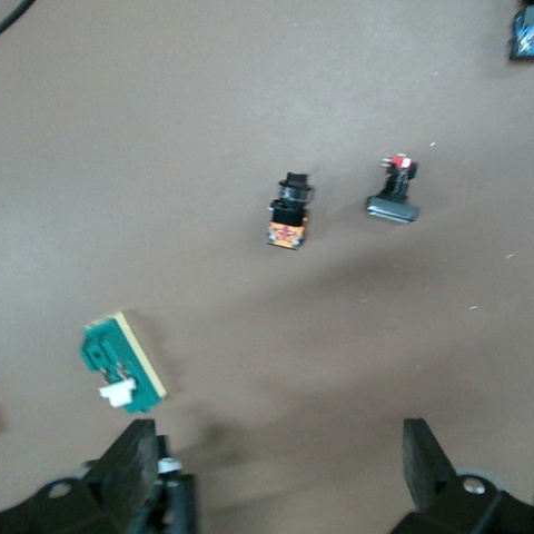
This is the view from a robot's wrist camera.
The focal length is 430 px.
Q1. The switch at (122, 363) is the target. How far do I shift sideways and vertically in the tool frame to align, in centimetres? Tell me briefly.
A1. The gripper should go 20.1 centimetres left and 8.9 centimetres down.

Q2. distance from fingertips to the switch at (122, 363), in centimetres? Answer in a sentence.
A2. The distance separating the switch at (122, 363) from the fingertips is 39.6 centimetres.

